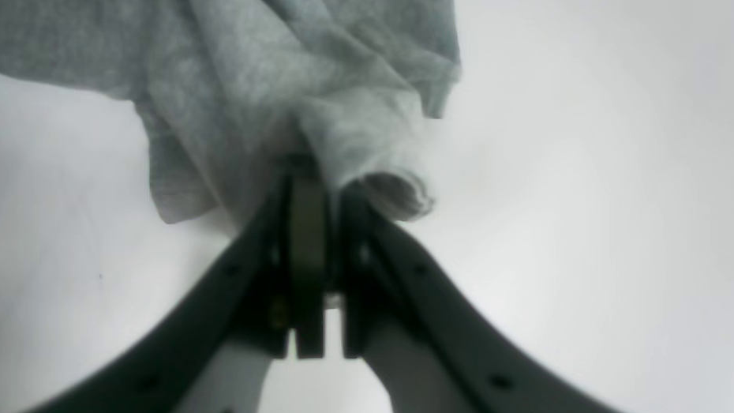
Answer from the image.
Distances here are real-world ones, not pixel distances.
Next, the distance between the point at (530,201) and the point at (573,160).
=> approx. 4.1 cm
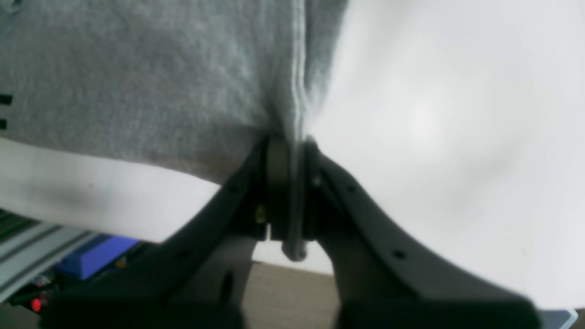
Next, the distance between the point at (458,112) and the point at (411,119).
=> approx. 2.5 cm
